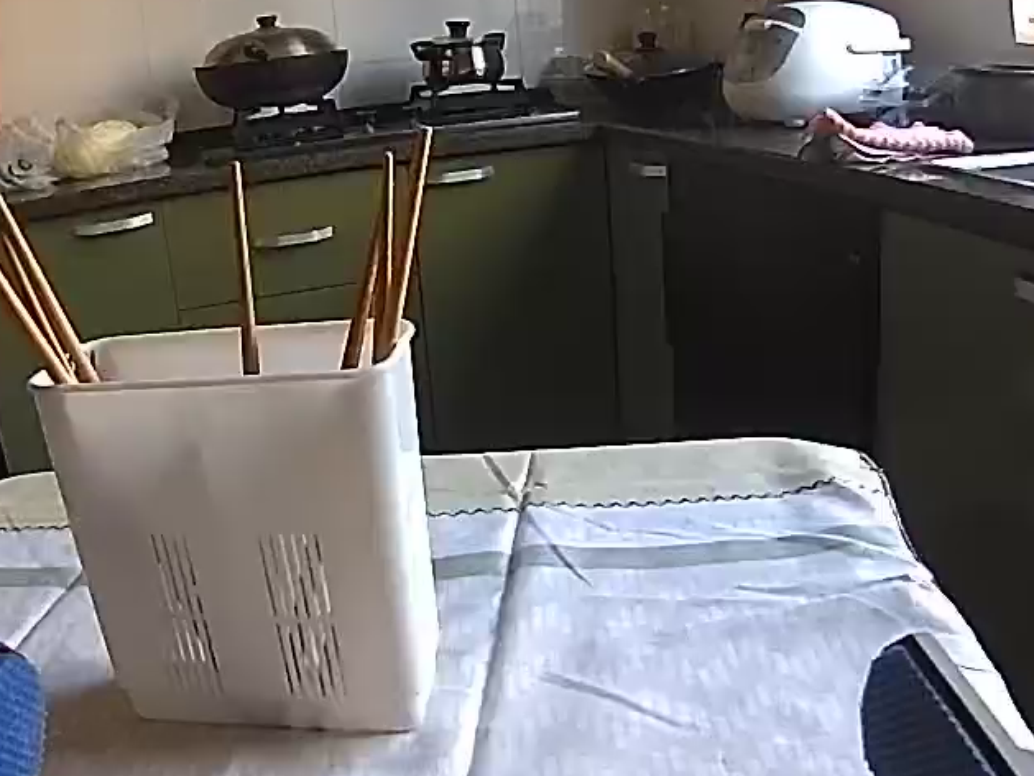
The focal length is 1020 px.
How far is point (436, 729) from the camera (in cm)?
39.7
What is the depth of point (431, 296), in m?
1.982
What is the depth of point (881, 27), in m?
1.564
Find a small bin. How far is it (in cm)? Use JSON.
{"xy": [252, 541], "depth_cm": 36.9}
